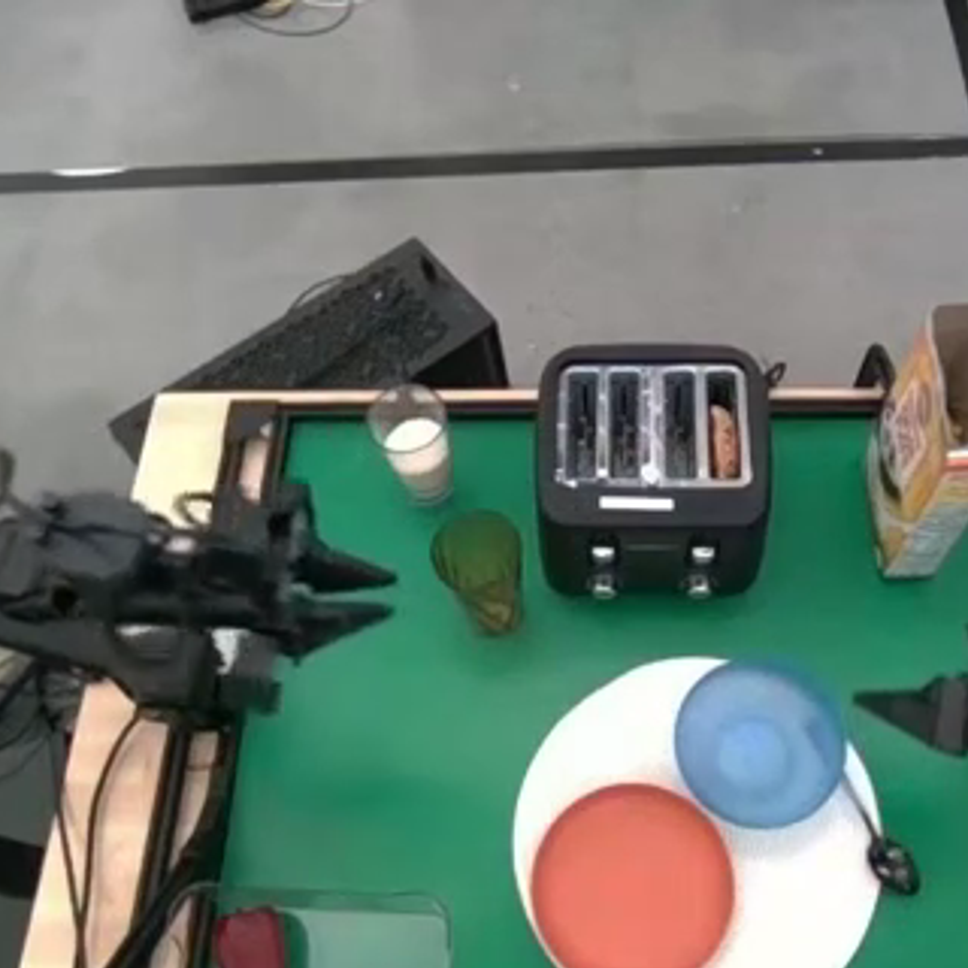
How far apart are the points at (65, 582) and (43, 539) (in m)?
0.054
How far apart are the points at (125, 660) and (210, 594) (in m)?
0.295
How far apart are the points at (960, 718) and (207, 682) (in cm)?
68.7
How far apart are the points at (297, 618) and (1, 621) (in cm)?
36.5
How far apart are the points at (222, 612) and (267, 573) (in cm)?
5.4
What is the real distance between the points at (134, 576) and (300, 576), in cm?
12.7
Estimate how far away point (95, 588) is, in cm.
63.3
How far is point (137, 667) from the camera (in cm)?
89.8
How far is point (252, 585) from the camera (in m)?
0.682
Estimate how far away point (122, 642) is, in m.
0.900
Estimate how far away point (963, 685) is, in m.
0.726
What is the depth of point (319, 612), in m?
0.690
